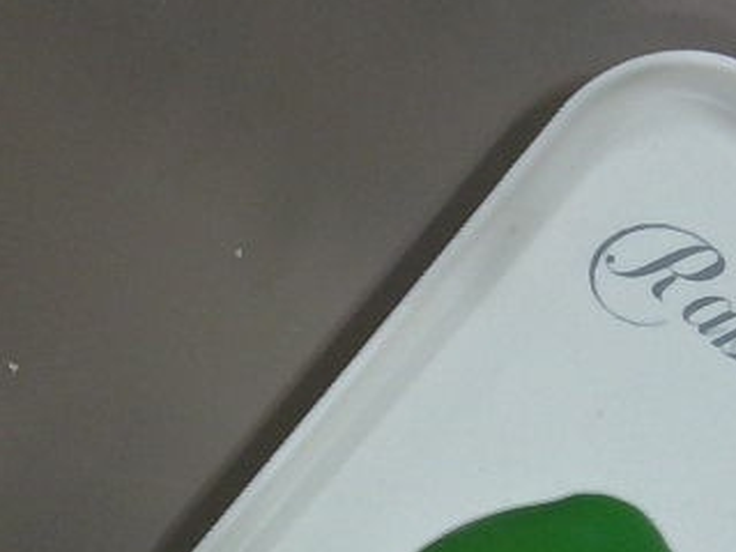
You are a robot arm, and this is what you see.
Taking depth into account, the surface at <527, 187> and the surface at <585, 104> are 23mm apart.
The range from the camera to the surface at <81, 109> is 259mm.
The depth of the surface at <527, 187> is 247mm.
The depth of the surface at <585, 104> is 237mm.
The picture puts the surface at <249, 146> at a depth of 258mm.
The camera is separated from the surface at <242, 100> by 256mm.
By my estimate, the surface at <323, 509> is 268mm from the camera.
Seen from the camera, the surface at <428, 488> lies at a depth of 265mm.
